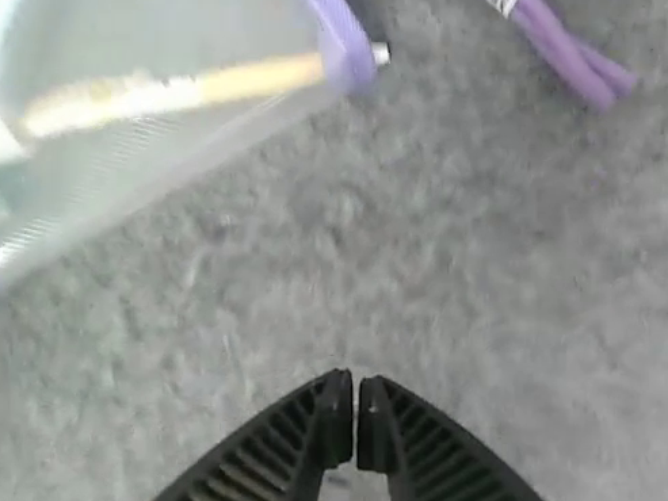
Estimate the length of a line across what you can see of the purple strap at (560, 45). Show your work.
Physical size ≈ 5.5 cm
Edge pixels: (515, 6), (621, 97)
Apparent size = √((621 - 515)² + (97 - 6)²) = 140 px
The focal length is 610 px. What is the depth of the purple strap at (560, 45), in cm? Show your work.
Depth = focal length · physical size / apparent size = 610 · 5.5 / 140 = 24.0 cm
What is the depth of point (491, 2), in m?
0.24
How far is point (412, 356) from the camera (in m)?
0.24
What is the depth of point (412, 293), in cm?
24.3
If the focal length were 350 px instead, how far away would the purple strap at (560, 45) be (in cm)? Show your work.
Depth = focal length · physical size / apparent size = 350 · 5.5 / 140 = 13.8 cm
